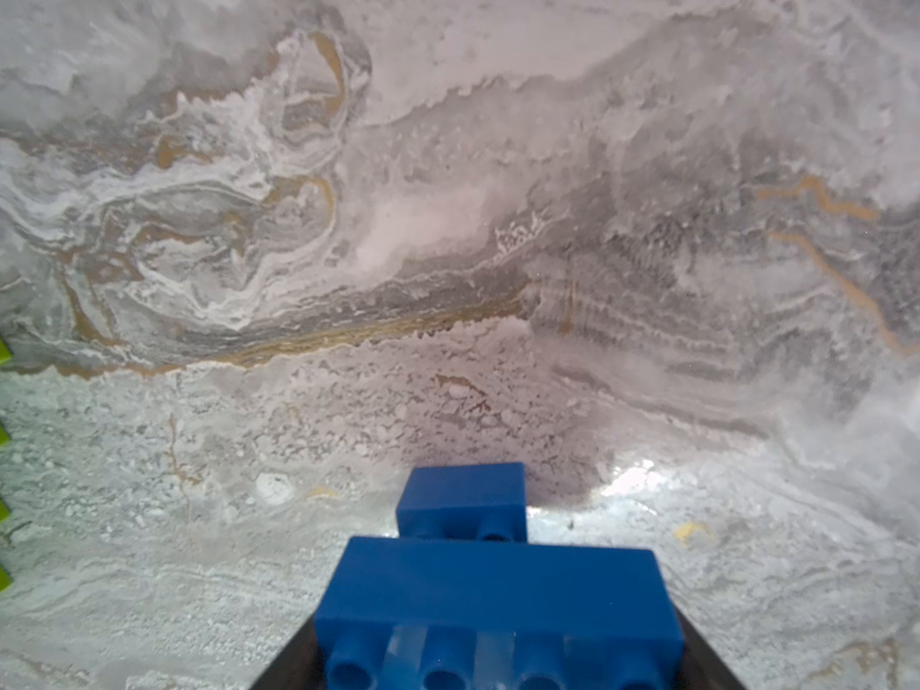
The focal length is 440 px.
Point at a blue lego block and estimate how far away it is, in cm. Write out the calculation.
Pixel: (516, 646)
Endpoints: (319, 641), (677, 663)
Span in the image = sqrt((677 - 319)^2 + (663 - 641)^2) = 359 px
Real span: about 6.3 cm
Depth = focal length * real span / span in the image = 440 * 6.3 / 359 = 7.7 cm
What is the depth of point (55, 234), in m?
0.110
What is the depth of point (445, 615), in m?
0.077
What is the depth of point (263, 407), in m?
0.121
